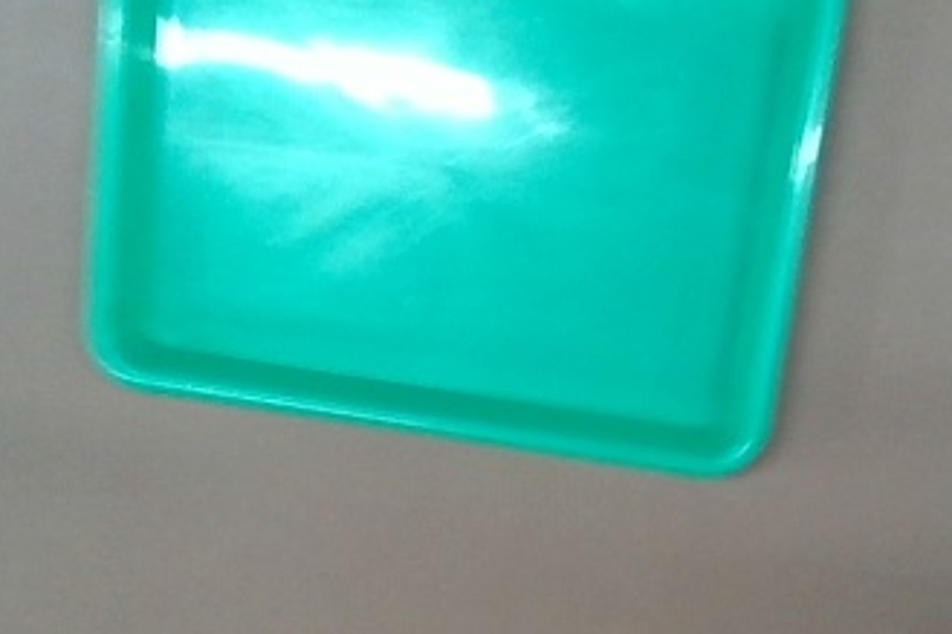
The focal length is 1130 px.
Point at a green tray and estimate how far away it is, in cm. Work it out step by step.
Position in the image: (452, 157)
Endpoints: (100, 109), (811, 210)
Size in pixels = sqrt((811 - 100)**2 + (210 - 109)**2) = 718 px
True size ~ 33.7 cm
Depth = focal length * true size / size in pixels = 1130 * 33.7 / 718 = 53.0 cm
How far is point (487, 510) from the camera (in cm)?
57.9
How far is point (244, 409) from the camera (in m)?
0.573
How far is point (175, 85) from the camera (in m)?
0.542
